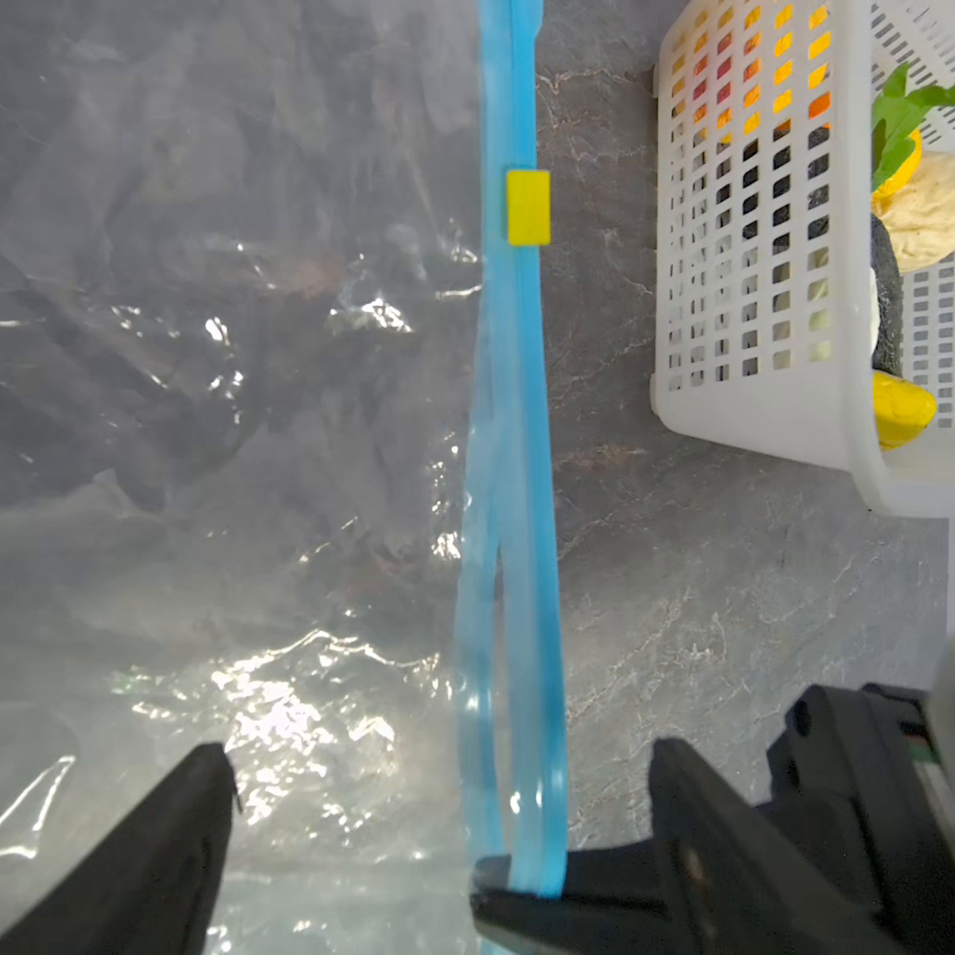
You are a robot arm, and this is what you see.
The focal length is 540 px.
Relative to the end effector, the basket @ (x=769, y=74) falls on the right.
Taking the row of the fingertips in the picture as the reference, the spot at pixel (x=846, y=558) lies above it.
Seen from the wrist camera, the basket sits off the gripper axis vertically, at 12.3 cm up.
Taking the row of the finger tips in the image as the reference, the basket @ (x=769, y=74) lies above it.
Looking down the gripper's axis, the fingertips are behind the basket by 19.3 cm.
